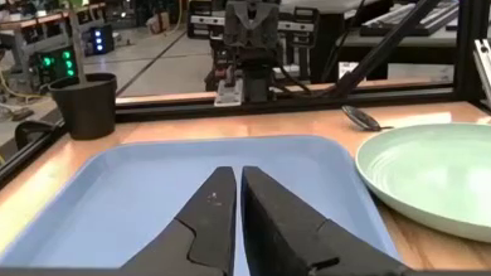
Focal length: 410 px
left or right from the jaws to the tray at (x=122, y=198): left
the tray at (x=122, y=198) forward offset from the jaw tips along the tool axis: 0.339 m
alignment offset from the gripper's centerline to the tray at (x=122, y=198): left by 0.105 m; down by 0.205 m
